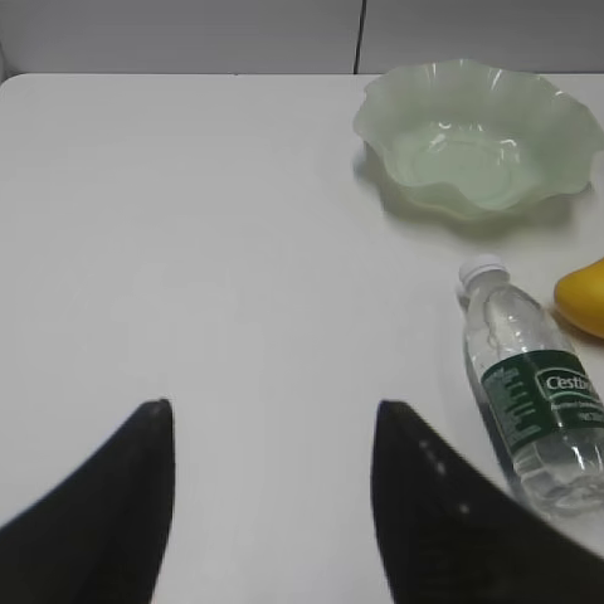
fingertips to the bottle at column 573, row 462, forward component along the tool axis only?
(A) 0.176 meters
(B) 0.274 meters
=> (A)
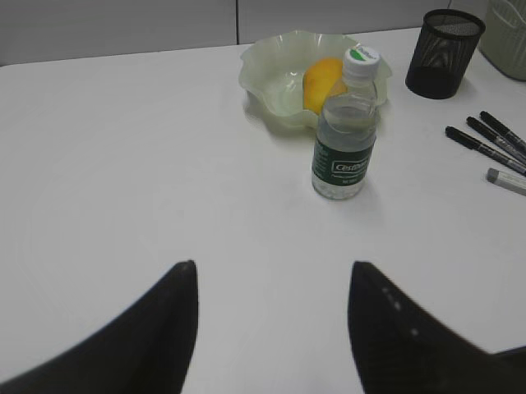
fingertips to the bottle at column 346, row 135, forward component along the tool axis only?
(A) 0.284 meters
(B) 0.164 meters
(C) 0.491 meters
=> (A)
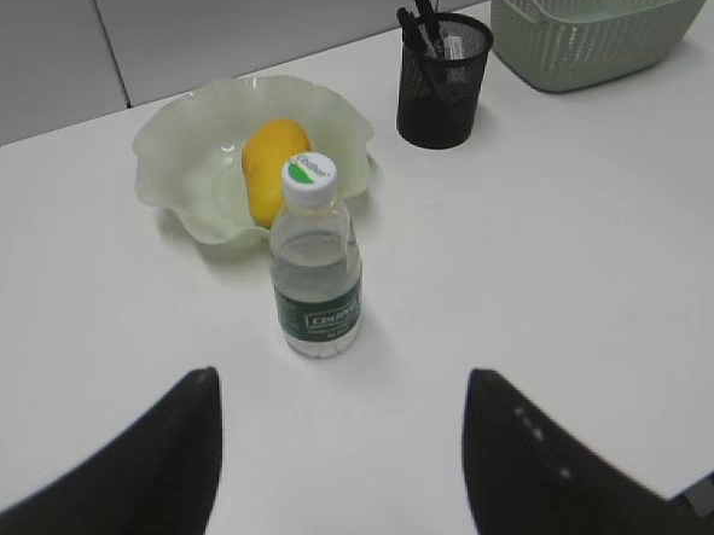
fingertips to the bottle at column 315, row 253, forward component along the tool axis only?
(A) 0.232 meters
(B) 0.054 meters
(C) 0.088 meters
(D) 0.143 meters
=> (A)
